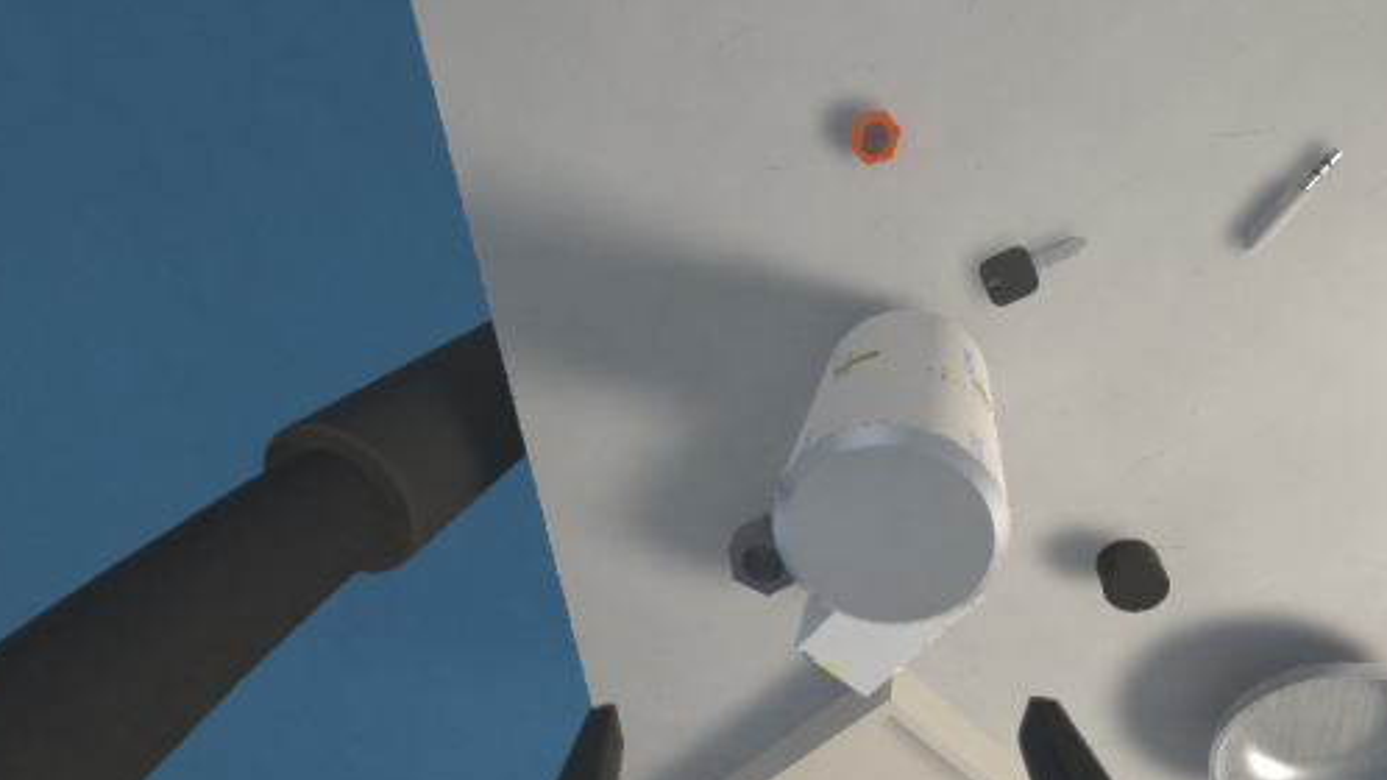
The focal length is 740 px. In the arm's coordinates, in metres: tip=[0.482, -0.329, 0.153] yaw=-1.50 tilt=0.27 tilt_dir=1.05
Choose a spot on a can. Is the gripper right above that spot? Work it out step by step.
Can: pixel (898, 474)
Spot straight below the gripper: (867, 478)
Gap right in the image ≈ 0.007 m
Gap up in the image ≈ 0.002 m
Image right, in the arm's axes = (cos(yaw), sin(yaw)) = (cos(-1.50), sin(-1.50)) = (0.071, -0.997)
Image up, in the arm's axes = (-sin(yaw), cos(yaw)) = (0.997, 0.071)
Move = gap right · image right + gap up · image up = 0.007 · (0.071, -0.997) + 0.002 · (0.997, 0.071) = (0.002, -0.007) m
New position = tip + move = (0.482, -0.329) + (0.002, -0.007) = (0.484, -0.336) m
Length of the move = √(0.002² + (-0.007)²) = 0.007 m
Lined up (within 0.02 m)? 0.007 < 0.02, so yes
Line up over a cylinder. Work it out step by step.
Cylinder: pixel (1132, 575)
Spot straight below the gripper: (867, 478)
Gap right in the image ≈ 0.105 m
Gap up in the image ≈ -0.087 m
Image right, in the arm's axes = (cos(yaw), sin(yaw)) = (cos(-1.50), sin(-1.50)) = (0.071, -0.997)
Image up, in the arm's axes = (-sin(yaw), cos(yaw)) = (0.997, 0.071)
Move = gap right · image right + gap up · image up = 0.105 · (0.071, -0.997) + (-0.087) · (0.997, 0.071) = (-0.079, -0.111) m
New position = tip + move = (0.482, -0.329) + (-0.079, -0.111) = (0.403, -0.440) m
Length of the move = √((-0.079)² + (-0.111)²) = 0.136 m
Lined up already (within 0.02 m)? 0.136 ≥ 0.02, so no
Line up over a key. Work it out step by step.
Key: pixel (1023, 268)
Spot straight below the gripper: (867, 478)
Gap right in the image ≈ 0.045 m
Gap up in the image ≈ 0.032 m
Image right, in the arm's axes = (cos(yaw), sin(yaw)) = (cos(-1.50), sin(-1.50)) = (0.071, -0.997)
Image up, in the arm's axes = (-sin(yaw), cos(yaw)) = (0.997, 0.071)
Move = gap right · image right + gap up · image up = 0.045 · (0.071, -0.997) + 0.032 · (0.997, 0.071) = (0.035, -0.043) m
New position = tip + move = (0.482, -0.329) + (0.035, -0.043) = (0.517, -0.372) m
Length of the move = √(0.035² + (-0.043)²) = 0.055 m
Lined up already (within 0.02 m)? 0.055 ≥ 0.02, so no
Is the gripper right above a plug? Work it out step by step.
Plug: pixel (1288, 204)
Spot straight below the gripper: (867, 478)
Gap right in the image ≈ 0.126 m
Gap up in the image ≈ 0.056 m
Image right, in the arm's axes = (cos(yaw), sin(yaw)) = (cos(-1.50), sin(-1.50)) = (0.071, -0.997)
Image up, in the arm's axes = (-sin(yaw), cos(yaw)) = (0.997, 0.071)
Move = gap right · image right + gap up · image up = 0.126 · (0.071, -0.997) + 0.056 · (0.997, 0.071) = (0.065, -0.122) m
New position = tip + move = (0.482, -0.329) + (0.065, -0.122) = (0.547, -0.451) m
Length of the move = √(0.065² + (-0.122)²) = 0.138 m
Lined up (within 0.02 m)? 0.138 ≥ 0.02, so no
